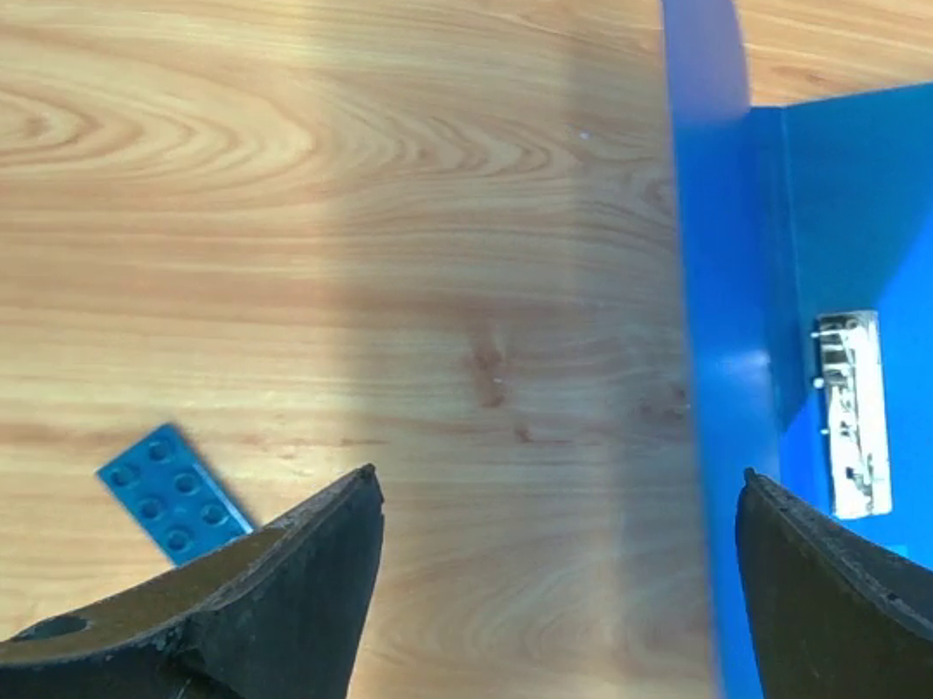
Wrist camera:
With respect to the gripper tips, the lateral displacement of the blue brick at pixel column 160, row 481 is 157 millimeters left.
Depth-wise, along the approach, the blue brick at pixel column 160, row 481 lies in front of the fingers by 77 millimeters.
